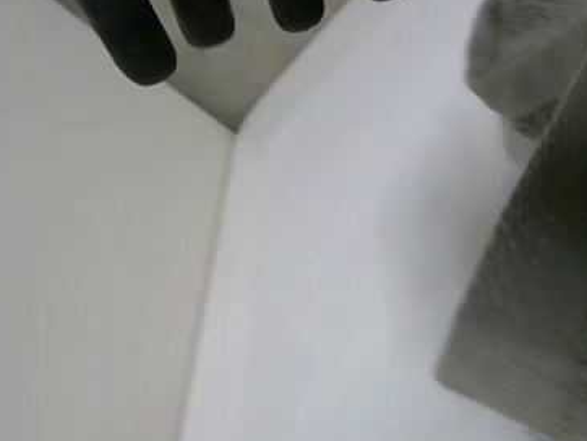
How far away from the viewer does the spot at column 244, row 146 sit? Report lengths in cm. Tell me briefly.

Looking through the camera, the spot at column 244, row 146 is about 64.5cm away.

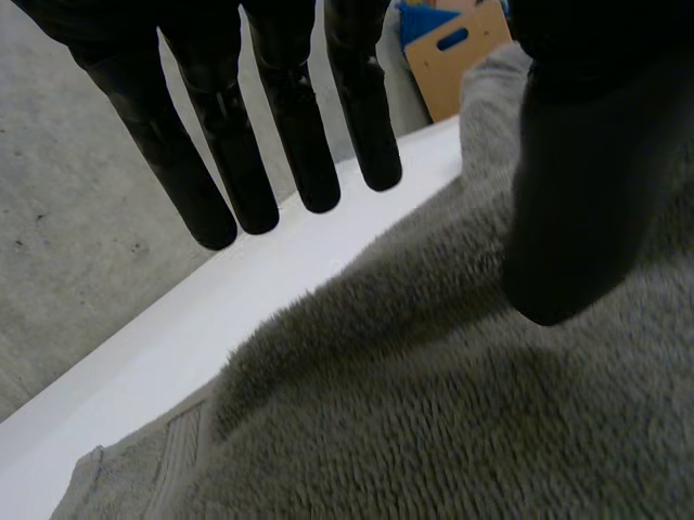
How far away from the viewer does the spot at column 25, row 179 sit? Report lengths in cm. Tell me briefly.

Looking through the camera, the spot at column 25, row 179 is about 50.4cm away.

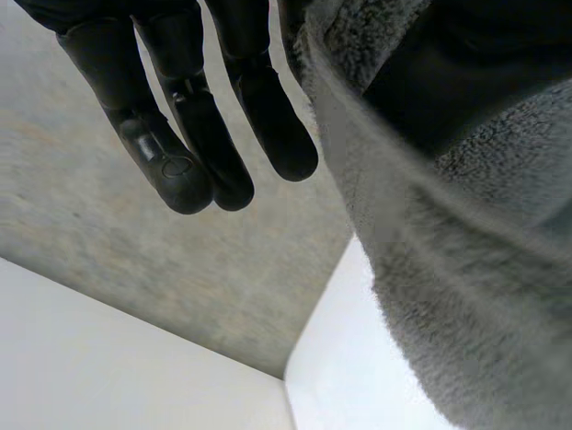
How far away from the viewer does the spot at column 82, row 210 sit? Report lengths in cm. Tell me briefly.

Looking through the camera, the spot at column 82, row 210 is about 63.5cm away.

